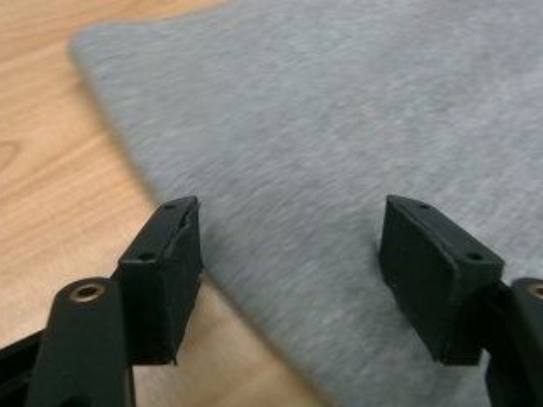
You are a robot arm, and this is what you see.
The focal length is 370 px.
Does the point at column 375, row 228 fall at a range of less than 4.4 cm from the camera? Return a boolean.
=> False
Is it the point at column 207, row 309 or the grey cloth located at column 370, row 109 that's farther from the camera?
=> The grey cloth located at column 370, row 109.
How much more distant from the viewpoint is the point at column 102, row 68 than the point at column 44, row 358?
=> 7.8 cm.
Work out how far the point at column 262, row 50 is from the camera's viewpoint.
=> 14.1 cm.
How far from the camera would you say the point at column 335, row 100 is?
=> 12.5 cm.
